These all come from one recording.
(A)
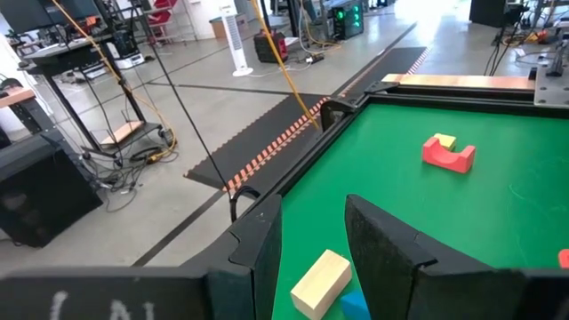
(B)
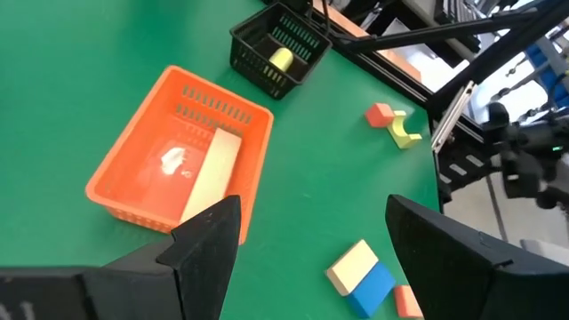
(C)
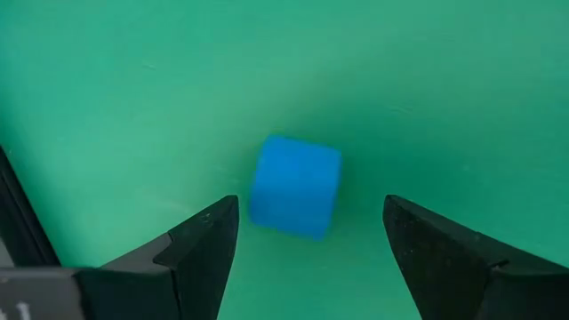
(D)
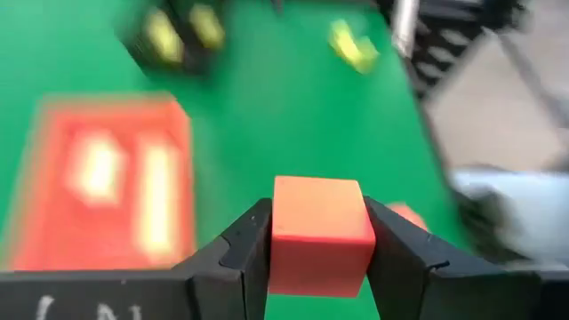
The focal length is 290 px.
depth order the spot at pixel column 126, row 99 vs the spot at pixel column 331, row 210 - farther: the spot at pixel column 126, row 99
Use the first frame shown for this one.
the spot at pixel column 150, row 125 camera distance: 9.0 ft
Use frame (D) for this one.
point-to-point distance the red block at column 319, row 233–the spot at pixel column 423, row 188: 1.0 ft
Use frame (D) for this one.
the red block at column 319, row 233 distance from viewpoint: 0.3 ft
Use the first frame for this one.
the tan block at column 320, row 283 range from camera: 0.9 ft
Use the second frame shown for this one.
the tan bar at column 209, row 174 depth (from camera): 0.9 ft
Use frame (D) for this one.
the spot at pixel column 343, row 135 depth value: 1.2 ft
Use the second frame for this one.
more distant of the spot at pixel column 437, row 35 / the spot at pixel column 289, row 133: the spot at pixel column 437, row 35
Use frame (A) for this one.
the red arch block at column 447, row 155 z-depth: 1.3 ft
